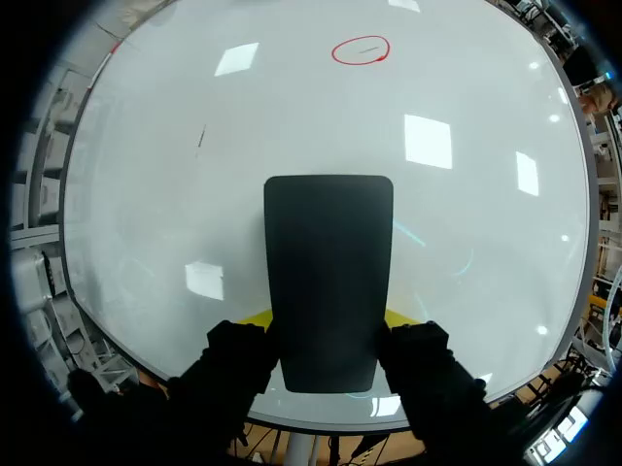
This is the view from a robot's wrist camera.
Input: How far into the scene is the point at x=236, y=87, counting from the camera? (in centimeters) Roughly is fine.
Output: 10 cm
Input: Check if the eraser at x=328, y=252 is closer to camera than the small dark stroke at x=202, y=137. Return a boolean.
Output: true
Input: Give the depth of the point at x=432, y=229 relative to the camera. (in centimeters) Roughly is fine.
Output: 11 cm
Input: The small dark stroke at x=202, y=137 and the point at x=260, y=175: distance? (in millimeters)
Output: 55 mm
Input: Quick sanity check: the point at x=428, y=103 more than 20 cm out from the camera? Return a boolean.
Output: false
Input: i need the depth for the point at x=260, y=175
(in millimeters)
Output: 109 mm
